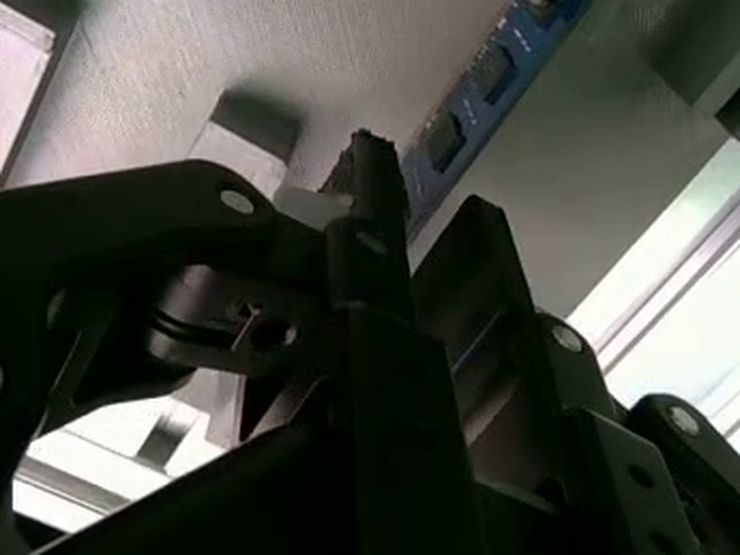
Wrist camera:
Between the ram at x=537, y=35 and pixel x=52, y=221, the one closer to the camera is pixel x=52, y=221.
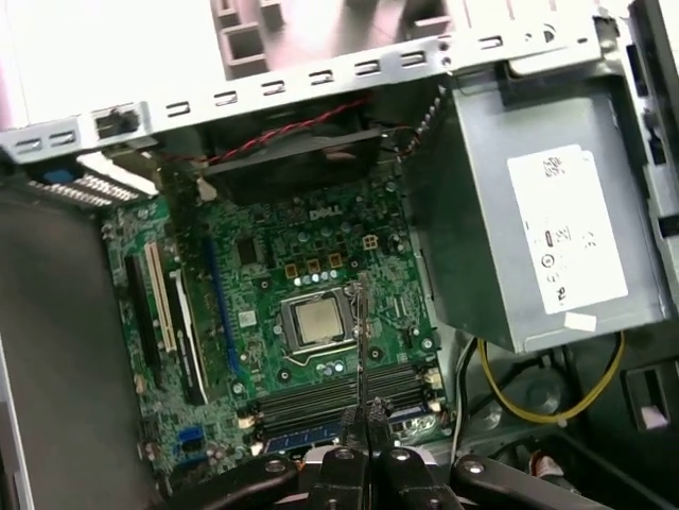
Between pixel x=192, y=221 and the power supply at x=509, y=213, the one closer to the camera is the power supply at x=509, y=213.
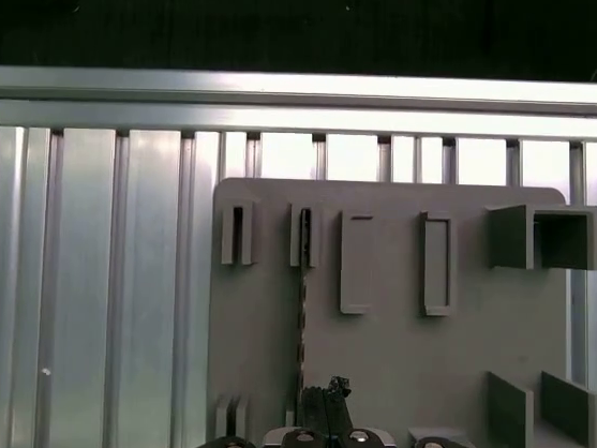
Between pixel x=550, y=68 and the ribbed aluminium table at x=91, y=283, the one closer to the camera is the ribbed aluminium table at x=91, y=283.
